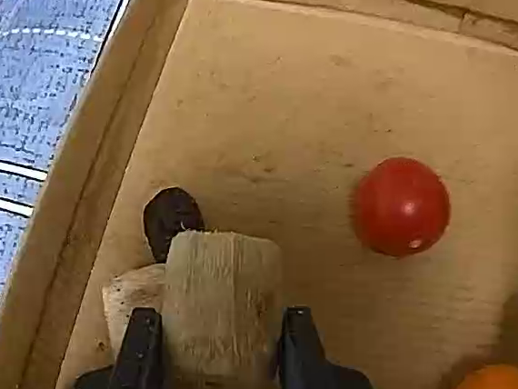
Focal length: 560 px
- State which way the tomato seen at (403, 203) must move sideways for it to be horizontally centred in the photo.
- left
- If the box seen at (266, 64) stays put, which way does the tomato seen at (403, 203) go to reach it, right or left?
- left
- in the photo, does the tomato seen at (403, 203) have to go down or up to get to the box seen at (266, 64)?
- up
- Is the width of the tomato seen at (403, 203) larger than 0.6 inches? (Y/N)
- Y
